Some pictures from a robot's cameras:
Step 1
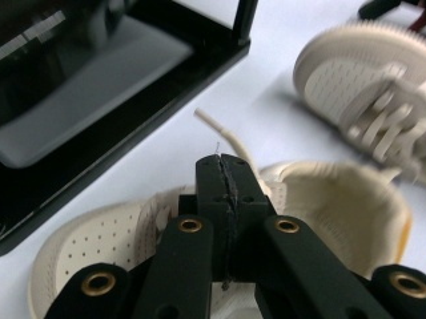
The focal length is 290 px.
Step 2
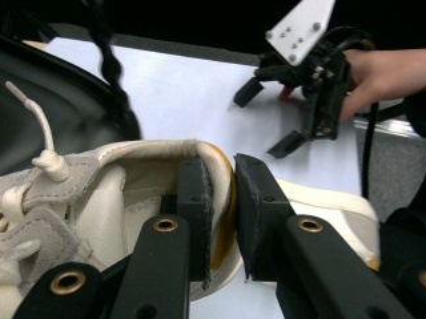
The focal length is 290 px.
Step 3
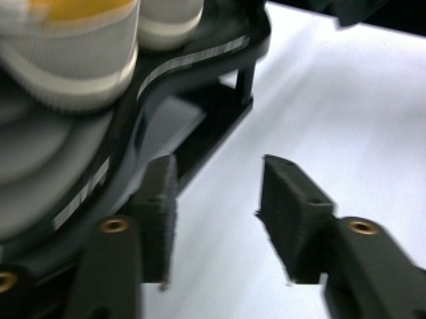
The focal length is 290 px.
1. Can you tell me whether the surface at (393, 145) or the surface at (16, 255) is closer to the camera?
The surface at (16, 255) is closer.
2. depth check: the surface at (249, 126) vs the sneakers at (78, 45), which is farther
The surface at (249, 126) is more distant.
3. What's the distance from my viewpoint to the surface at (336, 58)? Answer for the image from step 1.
It's 20.0 centimetres away.
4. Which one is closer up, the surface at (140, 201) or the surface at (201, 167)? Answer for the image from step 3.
the surface at (140, 201)
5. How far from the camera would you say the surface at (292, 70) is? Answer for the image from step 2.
The camera is 33.3 centimetres from the surface at (292, 70).
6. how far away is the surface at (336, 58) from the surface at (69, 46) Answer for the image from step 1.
Somewhere around 17.0 centimetres.
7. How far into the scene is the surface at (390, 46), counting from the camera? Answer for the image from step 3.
The surface at (390, 46) sits about 40.0 centimetres away.
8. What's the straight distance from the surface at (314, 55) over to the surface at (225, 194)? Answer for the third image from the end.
The distance is about 16.2 centimetres.
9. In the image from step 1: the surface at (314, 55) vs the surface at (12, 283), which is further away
The surface at (314, 55) is more distant.
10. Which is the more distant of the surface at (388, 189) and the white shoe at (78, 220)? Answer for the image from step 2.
The farther one is the surface at (388, 189).
